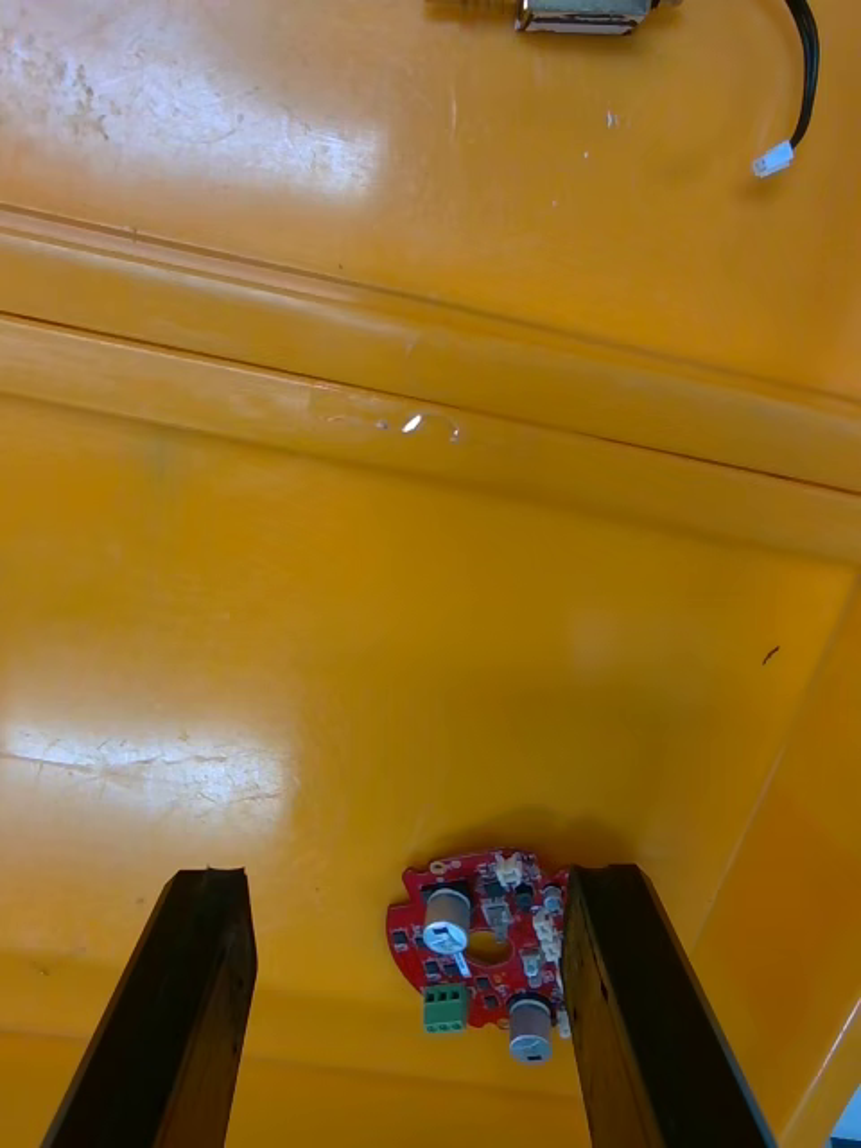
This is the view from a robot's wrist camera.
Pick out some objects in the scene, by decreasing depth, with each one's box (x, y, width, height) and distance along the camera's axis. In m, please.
1. red circuit board: [386, 848, 181, 180], 0.261 m
2. black cable: [786, 0, 34, 151], 0.169 m

